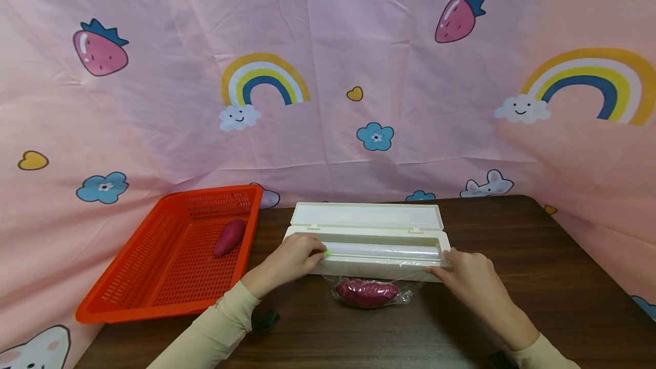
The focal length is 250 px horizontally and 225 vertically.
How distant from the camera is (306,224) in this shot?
0.556 m

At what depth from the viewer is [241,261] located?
1.503 ft

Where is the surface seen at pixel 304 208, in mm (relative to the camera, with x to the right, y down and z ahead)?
(-80, 67, 591)

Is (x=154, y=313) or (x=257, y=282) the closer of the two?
(x=257, y=282)

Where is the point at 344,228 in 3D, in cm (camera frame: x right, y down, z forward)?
(1.4, 11.0, 53.8)

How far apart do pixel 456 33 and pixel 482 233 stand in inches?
19.07

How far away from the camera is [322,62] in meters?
0.466

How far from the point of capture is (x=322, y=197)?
2.306ft

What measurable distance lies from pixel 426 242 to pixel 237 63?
1.795ft

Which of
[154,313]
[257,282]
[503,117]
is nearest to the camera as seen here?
[257,282]

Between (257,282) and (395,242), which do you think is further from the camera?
(395,242)

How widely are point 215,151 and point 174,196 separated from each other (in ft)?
0.597

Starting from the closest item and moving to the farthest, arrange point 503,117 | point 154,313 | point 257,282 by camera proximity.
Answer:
point 257,282, point 154,313, point 503,117

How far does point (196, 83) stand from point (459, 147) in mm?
602

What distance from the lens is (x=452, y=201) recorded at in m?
0.711

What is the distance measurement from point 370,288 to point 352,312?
6.8 cm

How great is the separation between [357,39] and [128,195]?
2.005 ft

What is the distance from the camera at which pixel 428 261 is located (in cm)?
45.9

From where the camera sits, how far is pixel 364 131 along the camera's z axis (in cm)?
55.8

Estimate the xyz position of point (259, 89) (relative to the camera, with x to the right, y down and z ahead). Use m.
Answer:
(-0.163, -0.219, 0.515)

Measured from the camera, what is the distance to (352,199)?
0.709m

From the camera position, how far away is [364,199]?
2.316ft

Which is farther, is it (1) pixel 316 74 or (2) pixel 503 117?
(2) pixel 503 117
